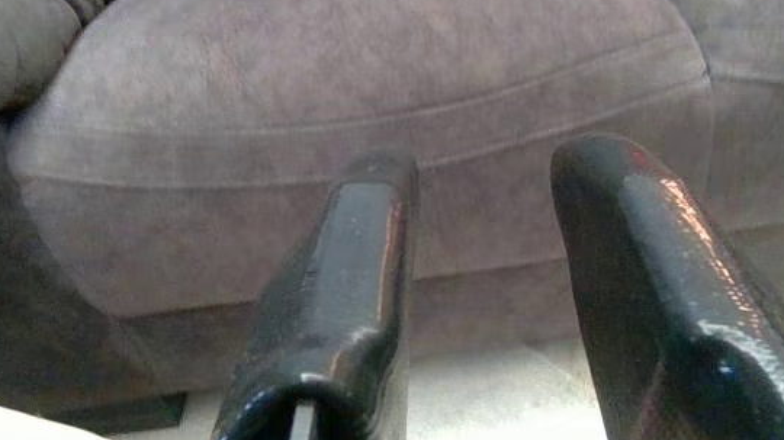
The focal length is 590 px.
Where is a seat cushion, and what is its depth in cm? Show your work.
Location: (462, 31)
Edge pixels: (10, 139), (698, 51)
Span in pixels = sqrt((698 - 10)**2 + (139 - 51)**2) = 694 px
Actual span ~ 48.9 cm
Distance = focal length * actual span / span in pixels = 590 * 48.9 / 694 = 41.6 cm
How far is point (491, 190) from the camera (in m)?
0.440
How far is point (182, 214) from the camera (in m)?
0.422
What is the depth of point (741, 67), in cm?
42.2
